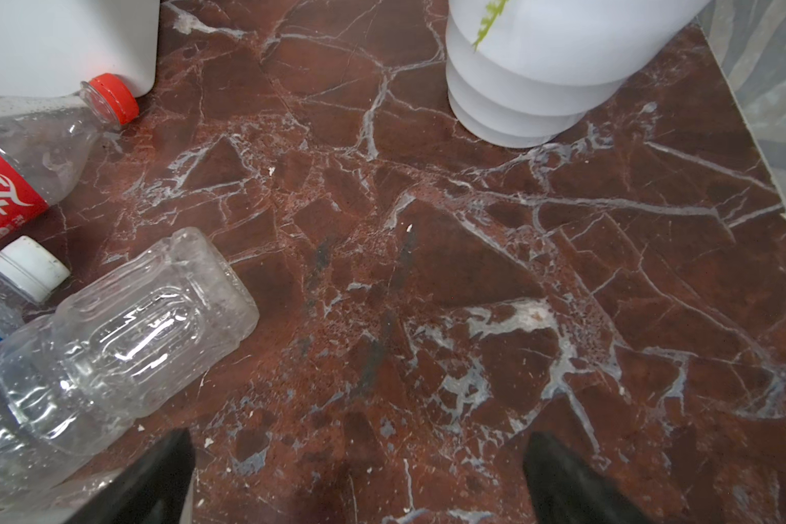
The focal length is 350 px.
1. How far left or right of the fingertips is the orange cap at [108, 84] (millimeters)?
Should be 157 mm left.
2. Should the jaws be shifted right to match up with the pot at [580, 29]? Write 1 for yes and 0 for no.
1
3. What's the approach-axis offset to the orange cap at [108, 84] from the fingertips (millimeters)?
I'd say 188 mm.
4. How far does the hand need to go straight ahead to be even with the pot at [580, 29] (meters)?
The pot at [580, 29] is 0.110 m ahead.
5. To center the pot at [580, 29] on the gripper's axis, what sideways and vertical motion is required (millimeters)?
Move 100 mm right and 99 mm up.
